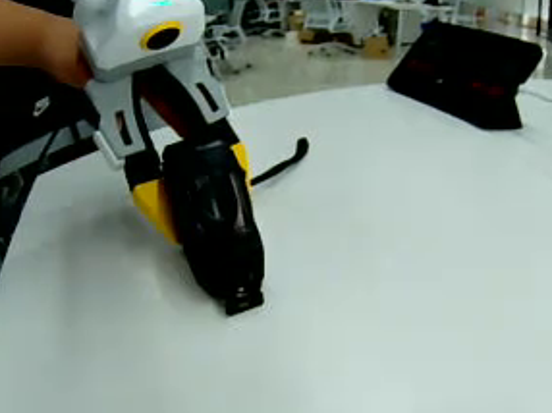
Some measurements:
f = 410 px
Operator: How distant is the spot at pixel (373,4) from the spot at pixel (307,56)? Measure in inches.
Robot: Around 35.0 in.
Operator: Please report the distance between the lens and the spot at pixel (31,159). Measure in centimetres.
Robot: Around 99.3 cm.
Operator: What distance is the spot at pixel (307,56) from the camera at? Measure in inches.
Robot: Around 159.0 in.
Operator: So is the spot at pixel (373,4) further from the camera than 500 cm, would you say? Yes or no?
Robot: No.
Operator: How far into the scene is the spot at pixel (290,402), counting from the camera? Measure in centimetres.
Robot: Around 17.8 cm.
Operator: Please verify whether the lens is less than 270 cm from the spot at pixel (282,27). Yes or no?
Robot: No.
